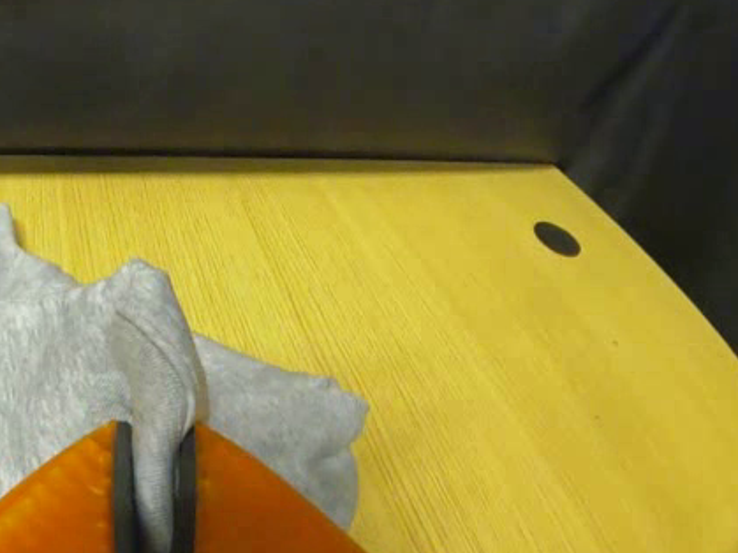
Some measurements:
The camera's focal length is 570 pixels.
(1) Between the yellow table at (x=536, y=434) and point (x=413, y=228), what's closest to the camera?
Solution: The yellow table at (x=536, y=434).
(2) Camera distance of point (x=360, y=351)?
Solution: 35.0 centimetres.
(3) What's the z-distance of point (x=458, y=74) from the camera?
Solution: 46.9 centimetres.
